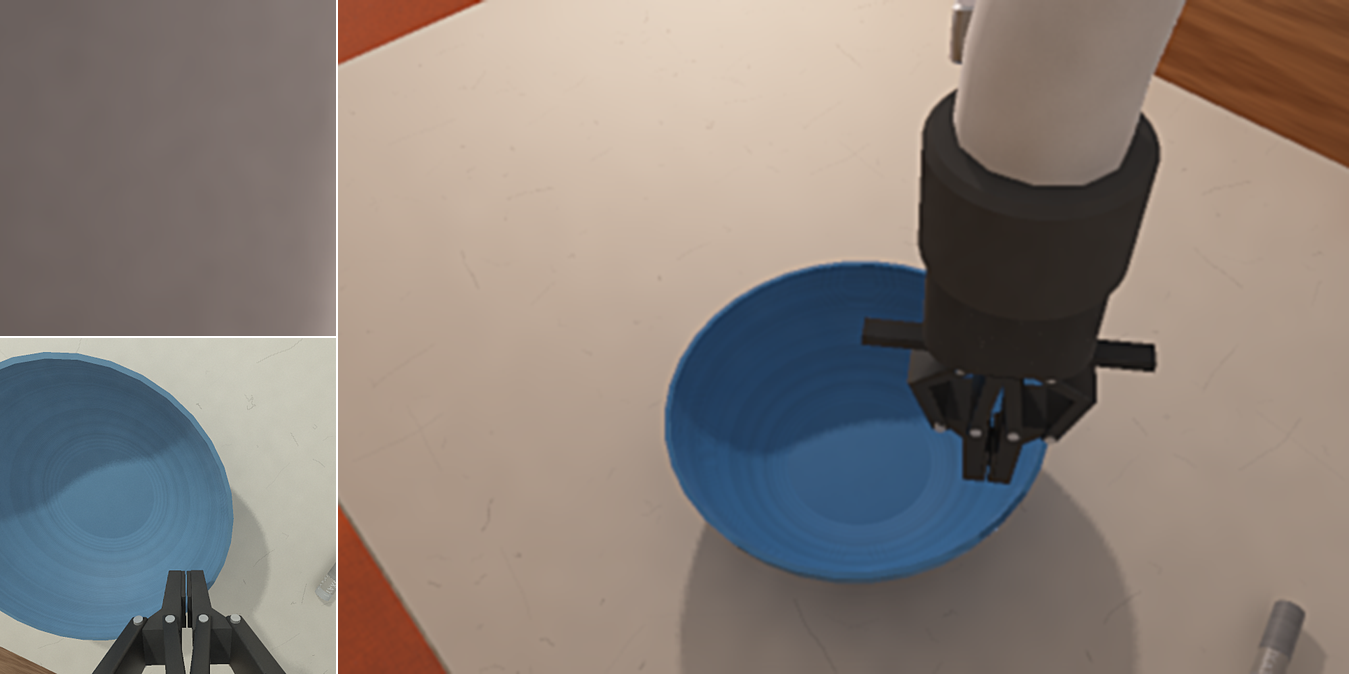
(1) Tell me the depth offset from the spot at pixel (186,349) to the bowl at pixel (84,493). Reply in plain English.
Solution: Around 40 millimetres, I think.
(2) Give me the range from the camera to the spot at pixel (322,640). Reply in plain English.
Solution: It's about 275 millimetres away.
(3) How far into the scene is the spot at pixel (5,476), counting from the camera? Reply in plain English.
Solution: 207 millimetres, roughly.
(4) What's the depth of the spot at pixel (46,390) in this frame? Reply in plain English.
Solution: The depth is 170 millimetres.
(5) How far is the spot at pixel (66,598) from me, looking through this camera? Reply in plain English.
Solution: Roughly 225 millimetres from the viewpoint.
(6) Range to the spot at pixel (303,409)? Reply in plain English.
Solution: About 196 millimetres from the camera.
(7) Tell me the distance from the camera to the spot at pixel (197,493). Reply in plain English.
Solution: 197 millimetres or so.
